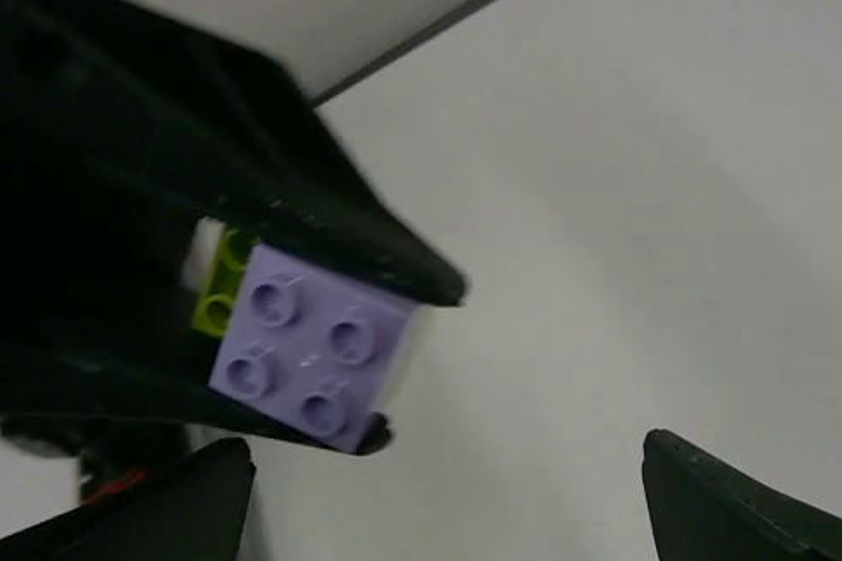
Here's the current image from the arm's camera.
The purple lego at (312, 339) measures 3.1 cm across.
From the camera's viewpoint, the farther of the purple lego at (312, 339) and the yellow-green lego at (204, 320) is the yellow-green lego.
